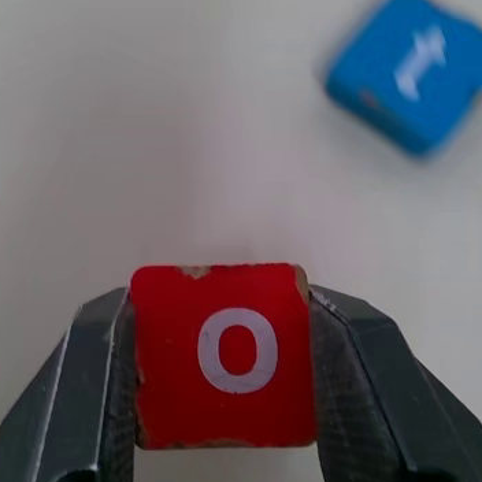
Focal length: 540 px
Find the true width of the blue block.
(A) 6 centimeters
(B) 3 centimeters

B

